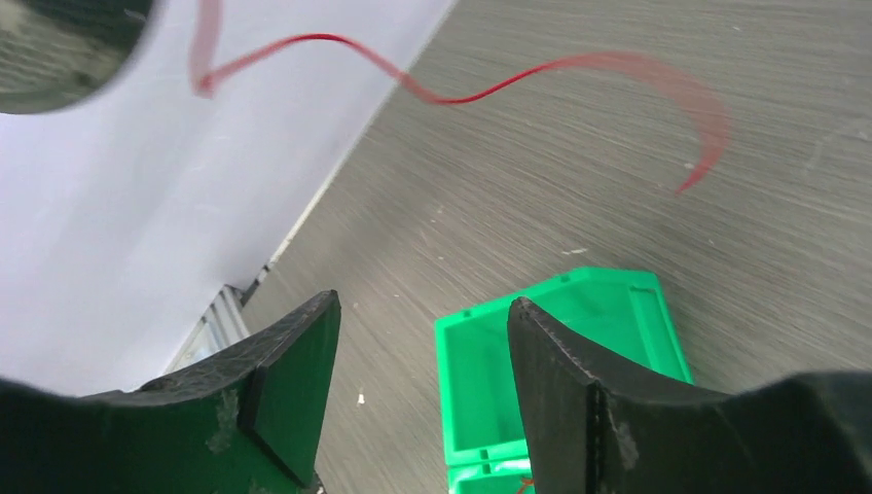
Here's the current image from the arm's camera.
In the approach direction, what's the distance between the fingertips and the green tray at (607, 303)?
Approx. 0.119m.
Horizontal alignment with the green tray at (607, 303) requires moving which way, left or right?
Hmm, right.
